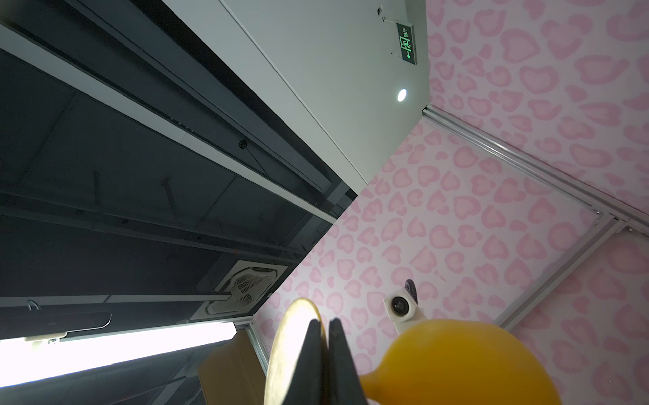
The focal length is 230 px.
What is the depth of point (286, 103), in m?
1.747
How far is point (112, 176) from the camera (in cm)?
206.3
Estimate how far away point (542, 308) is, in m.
0.566
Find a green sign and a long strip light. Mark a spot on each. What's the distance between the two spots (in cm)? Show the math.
Green sign: at (406, 35), depth ≈ 173.8 cm
Long strip light: at (71, 360), depth ≈ 46.3 cm
Gap in the image plane ≈ 190.5 cm
Depth gap = 173.8 - 46.3 = 127.5 cm
Straight-line distance = √(gap in the image plane² + depth gap²) = √(190.5² + 127.5²) = 229.2 cm
